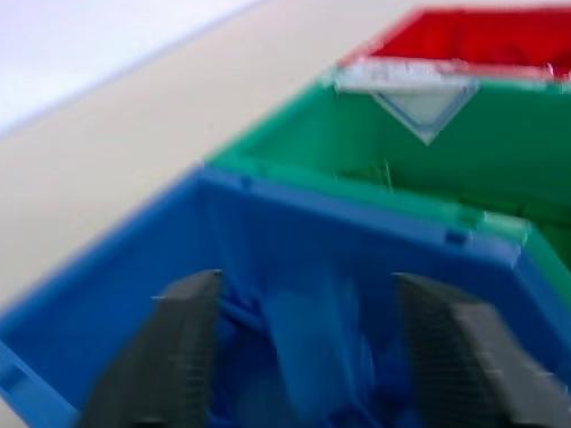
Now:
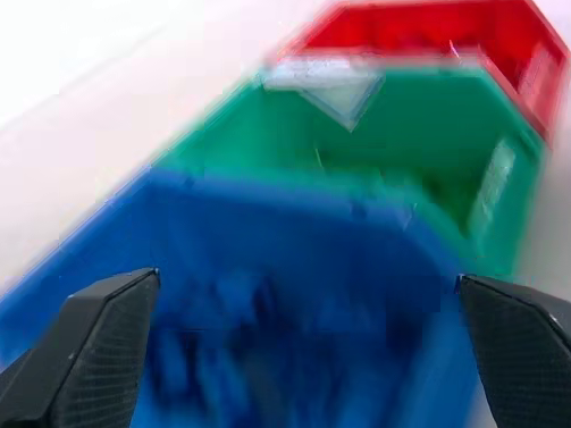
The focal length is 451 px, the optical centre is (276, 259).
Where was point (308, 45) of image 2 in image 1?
[383, 48]
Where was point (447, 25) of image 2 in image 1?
[548, 38]
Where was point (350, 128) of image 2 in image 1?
[427, 142]
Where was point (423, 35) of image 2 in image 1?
[516, 48]
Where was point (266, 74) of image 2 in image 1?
[338, 73]
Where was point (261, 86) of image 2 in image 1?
[332, 86]
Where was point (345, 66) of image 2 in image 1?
[432, 71]
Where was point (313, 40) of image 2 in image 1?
[390, 42]
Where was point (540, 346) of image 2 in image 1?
on the gripper
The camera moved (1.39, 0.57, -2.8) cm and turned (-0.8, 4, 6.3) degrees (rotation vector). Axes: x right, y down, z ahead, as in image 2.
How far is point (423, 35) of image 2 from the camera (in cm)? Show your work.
Match in image 1: (516, 48)
Lens distortion: small
Corrected for the turn = (516, 48) rotated by (0.8, -4, -6.3) degrees = (455, 24)
Disparity in x = 455 - 423 = 32 px
Pixels from centre = 455 - 276 = 179 px
Depth = (focal length * move right - pixels from centre * move ahead) / disparity = (451 * 1.39 - 179 * (-2.8)) / 32 = (626.89 - (-501.2)) / 32 = 1128.09 / 32 = 35.3 cm
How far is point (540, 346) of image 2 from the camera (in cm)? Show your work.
Match in image 1: it moves with the camera, so can't triangulate
Depth ~ 7.0 cm
